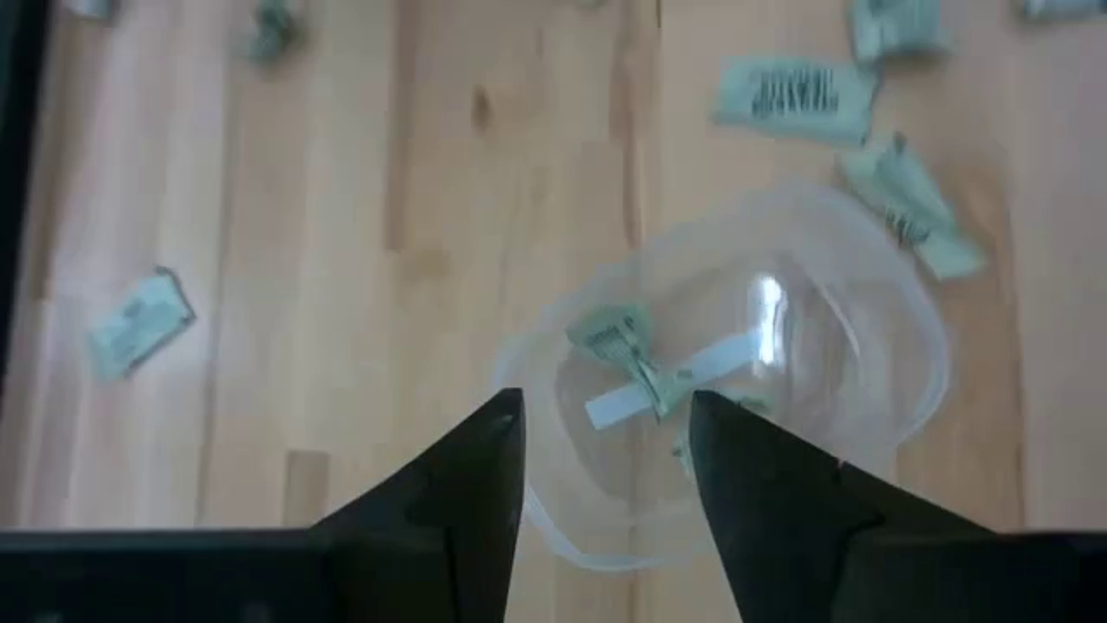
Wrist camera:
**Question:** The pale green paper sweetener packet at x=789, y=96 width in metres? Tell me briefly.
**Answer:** Probably around 0.032 m.

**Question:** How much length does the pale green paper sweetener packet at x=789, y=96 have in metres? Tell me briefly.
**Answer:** Around 0.059 m long.

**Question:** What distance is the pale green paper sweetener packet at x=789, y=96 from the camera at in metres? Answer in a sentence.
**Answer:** It's roughly 0.228 m from the lens.

